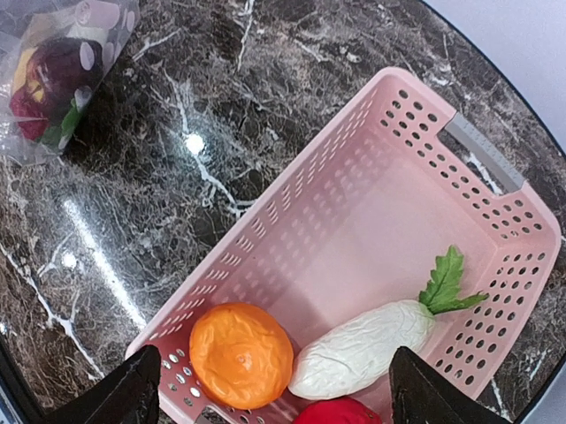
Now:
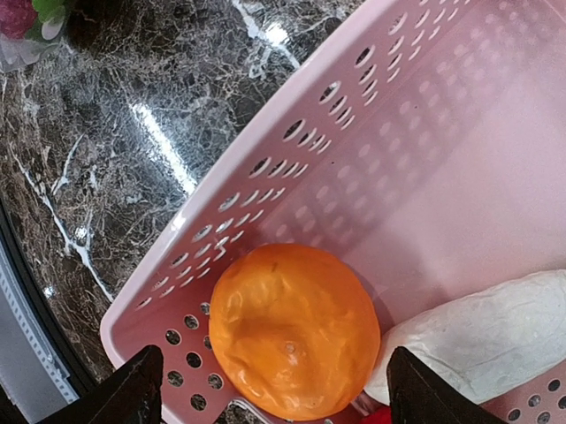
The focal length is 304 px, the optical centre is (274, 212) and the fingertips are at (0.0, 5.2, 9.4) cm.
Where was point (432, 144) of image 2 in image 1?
[311, 243]
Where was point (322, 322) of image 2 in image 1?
[258, 338]
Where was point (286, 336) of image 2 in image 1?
[239, 350]
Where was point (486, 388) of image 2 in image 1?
[363, 370]
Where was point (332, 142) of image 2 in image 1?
[254, 246]
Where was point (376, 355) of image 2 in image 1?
[291, 361]
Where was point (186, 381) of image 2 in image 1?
[178, 389]
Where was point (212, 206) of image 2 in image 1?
[204, 275]
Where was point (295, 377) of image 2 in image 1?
[247, 376]
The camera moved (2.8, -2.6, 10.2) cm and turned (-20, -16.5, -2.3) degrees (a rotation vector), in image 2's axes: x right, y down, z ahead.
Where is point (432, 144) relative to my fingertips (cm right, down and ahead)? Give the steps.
In image 1: (311, 243)
Lens distortion: too large to triangulate
Depth ~ 13.1 cm
Right of the camera ~ 7.6 cm
Down from the camera ~ -3.3 cm
Offset = (right, down, depth) - fingertips = (7.6, -3.3, 13.1) - (0.0, 5.2, 9.4) = (7.6, -8.5, 3.7) cm
Between the fingers? no
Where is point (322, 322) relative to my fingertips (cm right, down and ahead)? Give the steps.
In image 1: (258, 338)
Lens distortion: small
With the camera's turn undone = (258, 338) rotated by (20, 16.5, 2.3) degrees = (343, 227)
Shift in y = 227 - 322 = -95 px
Pixels from centre = 227 - 212 = 15 px
Depth = (focal length * move down - pixels from centre * move ahead) / shift = (304 * (-2.6) - 15 * 10.2) / (-95) = (-790.4 - 153) / (-95) = -943.4 / (-95) = 9.9 cm
Right of the camera ~ 1.6 cm
Down from the camera ~ 3.8 cm
Offset = (right, down, depth) - fingertips = (1.6, 3.8, 9.9) - (0.0, 5.2, 9.4) = (1.6, -1.4, 0.5) cm
Between the fingers? maybe
